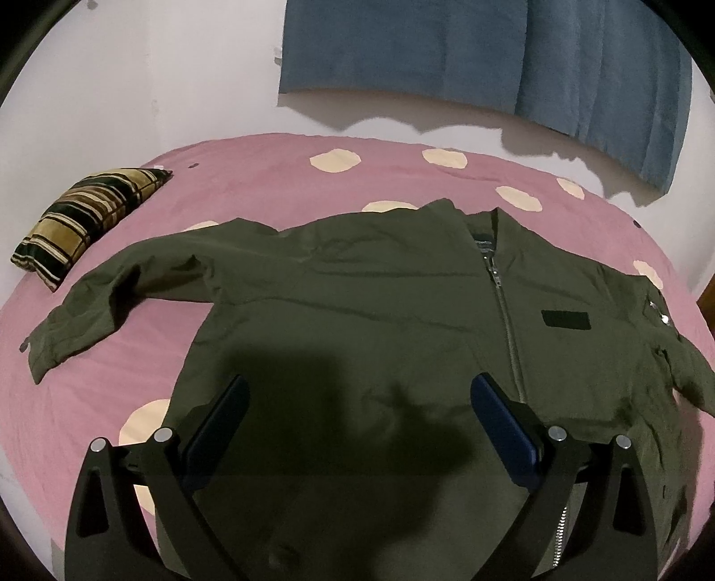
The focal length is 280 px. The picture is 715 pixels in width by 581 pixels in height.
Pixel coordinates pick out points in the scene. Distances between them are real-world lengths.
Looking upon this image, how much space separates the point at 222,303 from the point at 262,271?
2.05 inches

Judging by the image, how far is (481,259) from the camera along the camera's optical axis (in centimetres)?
30.2

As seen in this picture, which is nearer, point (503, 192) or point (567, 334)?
point (567, 334)

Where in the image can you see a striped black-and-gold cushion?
(85,219)

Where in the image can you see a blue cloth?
[492,58]

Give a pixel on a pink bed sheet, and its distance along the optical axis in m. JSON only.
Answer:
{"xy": [268, 179], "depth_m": 0.438}

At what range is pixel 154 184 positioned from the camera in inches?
17.68

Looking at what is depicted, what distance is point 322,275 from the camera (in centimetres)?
25.9

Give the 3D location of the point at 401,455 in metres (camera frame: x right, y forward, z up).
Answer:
(0.026, 0.149, -0.098)

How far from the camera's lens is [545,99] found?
466mm

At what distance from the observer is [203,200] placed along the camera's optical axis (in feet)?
1.292

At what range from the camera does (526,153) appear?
26.60 inches

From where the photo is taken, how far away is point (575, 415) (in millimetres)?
167

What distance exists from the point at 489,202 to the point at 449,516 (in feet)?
1.518

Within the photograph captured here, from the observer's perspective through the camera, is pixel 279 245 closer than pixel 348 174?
Yes

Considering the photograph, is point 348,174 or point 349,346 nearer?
point 349,346

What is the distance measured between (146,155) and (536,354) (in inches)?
50.33

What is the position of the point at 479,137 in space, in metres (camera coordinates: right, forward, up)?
(0.368, 0.685, 0.499)

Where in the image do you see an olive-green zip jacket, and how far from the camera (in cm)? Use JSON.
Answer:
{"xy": [380, 313], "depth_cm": 23.5}

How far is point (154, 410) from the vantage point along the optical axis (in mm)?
153

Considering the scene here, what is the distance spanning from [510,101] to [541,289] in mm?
634
